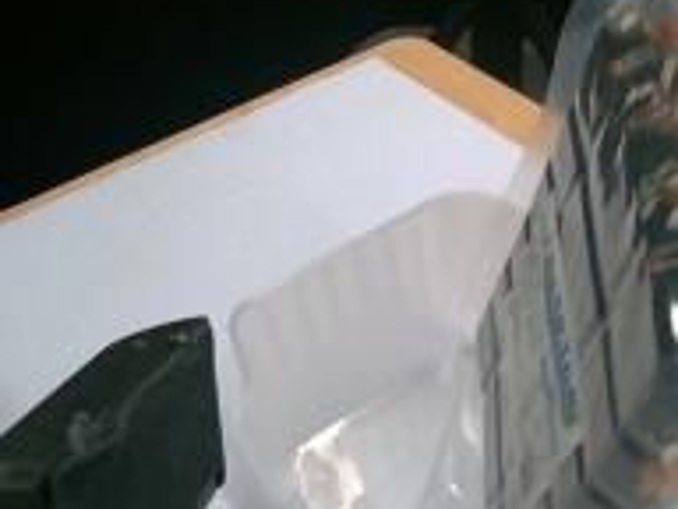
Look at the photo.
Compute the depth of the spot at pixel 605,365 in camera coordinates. About 0.176 meters
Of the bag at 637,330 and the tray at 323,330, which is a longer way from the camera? The tray
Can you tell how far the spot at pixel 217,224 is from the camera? About 0.490 meters
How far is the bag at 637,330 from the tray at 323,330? About 0.190 meters
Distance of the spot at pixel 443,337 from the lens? About 0.389 meters
